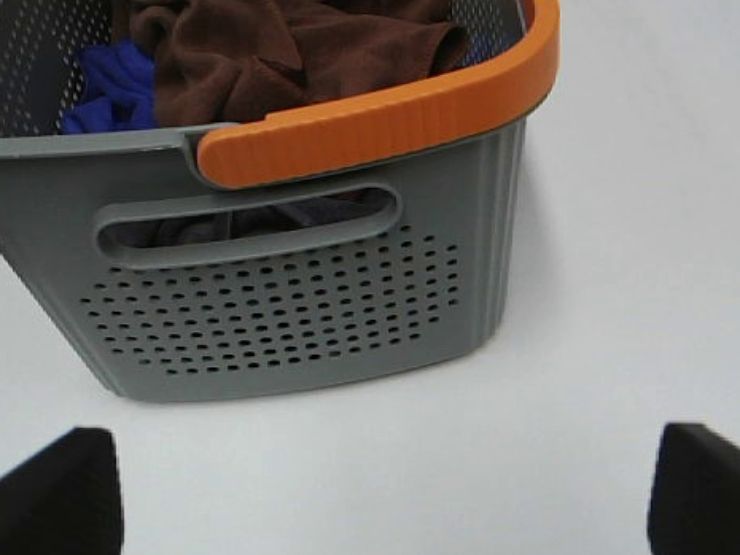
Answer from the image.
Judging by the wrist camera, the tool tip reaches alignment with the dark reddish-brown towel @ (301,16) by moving up.
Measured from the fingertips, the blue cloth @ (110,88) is 41.8 cm away.
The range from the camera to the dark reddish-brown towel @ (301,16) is 51.2 cm.
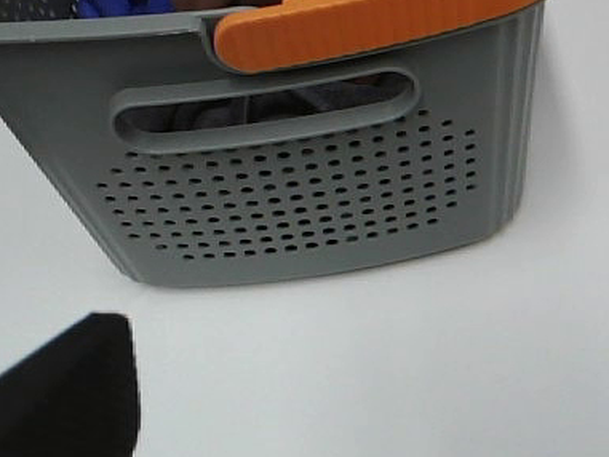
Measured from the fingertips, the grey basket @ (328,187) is 24.5 cm away.
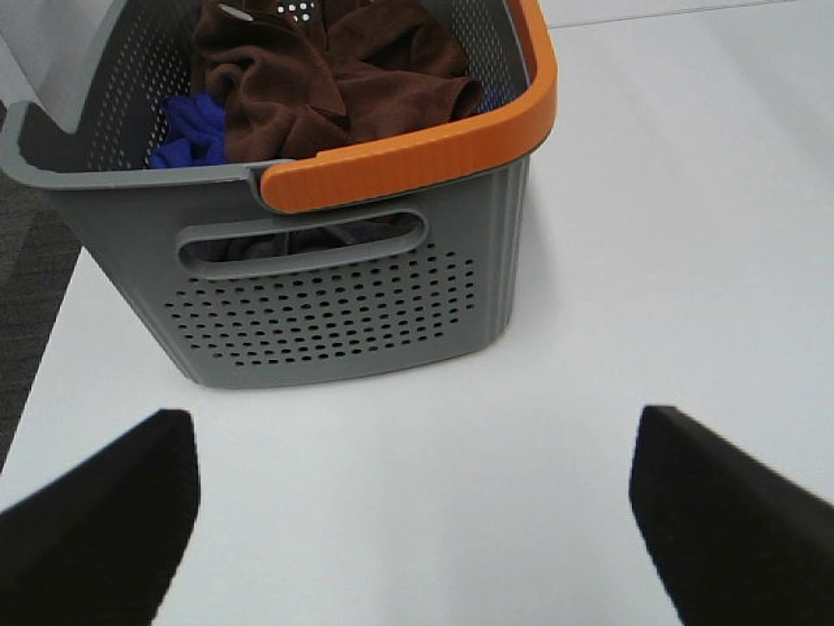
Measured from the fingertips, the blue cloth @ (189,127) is 42.0 cm away.
